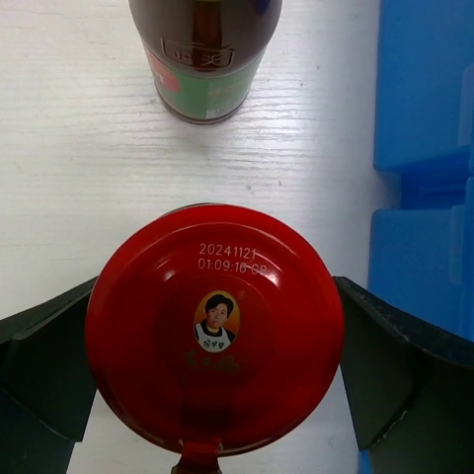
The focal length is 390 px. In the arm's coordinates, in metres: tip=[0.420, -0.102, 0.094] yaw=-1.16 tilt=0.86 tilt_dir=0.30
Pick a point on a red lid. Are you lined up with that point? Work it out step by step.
Red lid: pixel (215, 346)
Spot straight below the gripper: (221, 284)
Error right in the picture: about -0.005 m
Error up in the picture: about -0.007 m
Picture right, in the arm's axes = (cos(yaw), sin(yaw)) = (cos(-1.16), sin(-1.16)) = (0.399, -0.917)
Picture up, in the arm's axes = (-sin(yaw), cos(yaw)) = (0.917, 0.399)
Move = error right * picture right + error up * picture up = -0.005 * (0.399, -0.917) + (-0.007) * (0.917, 0.399) = (-0.008, 0.002) m
Goal = tip + move = (0.420, -0.102) + (-0.008, 0.002) = (0.412, -0.100) m
Length of the move = sqrt((-0.008)^2 + 0.002^2) = 0.008 m
Lined up (within 0.02 m)? 0.008 < 0.02, so yes
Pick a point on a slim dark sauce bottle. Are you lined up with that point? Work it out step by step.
Slim dark sauce bottle: pixel (205, 59)
Spot straight below the gripper: (221, 284)
Error right in the picture: about -0.006 m
Error up in the picture: about 0.078 m
Picture right, in the arm's axes = (cos(yaw), sin(yaw)) = (cos(-1.16), sin(-1.16)) = (0.399, -0.917)
Picture up, in the arm's axes = (-sin(yaw), cos(yaw)) = (0.917, 0.399)
Move = error right * picture right + error up * picture up = -0.006 * (0.399, -0.917) + 0.078 * (0.917, 0.399) = (0.069, 0.037) m
Goal = tip + move = (0.420, -0.102) + (0.069, 0.037) = (0.489, -0.065) m
Length of the move = sqrt(0.069^2 + 0.037^2) = 0.078 m
Lined up (within 0.02 m)? 0.078 >= 0.02, so no
